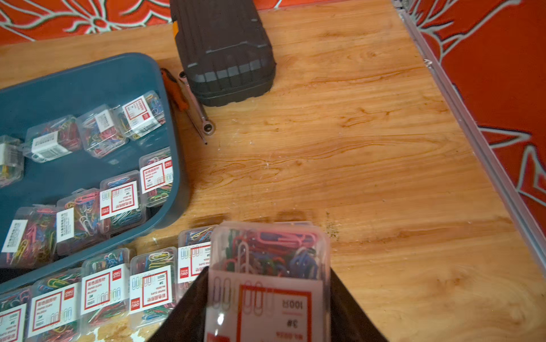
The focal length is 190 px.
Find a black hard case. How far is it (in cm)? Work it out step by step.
Pixel: (222, 40)
Opposite edges: (180, 56), (266, 35)
Apparent size = √((266 − 180)² + (56 − 35)²) = 89 px
Actual size ≈ 13.4 cm
Depth = focal length × actual size ÷ apparent size = 190 × 13.4 ÷ 89 = 28.6 cm
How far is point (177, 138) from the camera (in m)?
0.250
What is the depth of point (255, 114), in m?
0.323
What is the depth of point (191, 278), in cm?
21.6
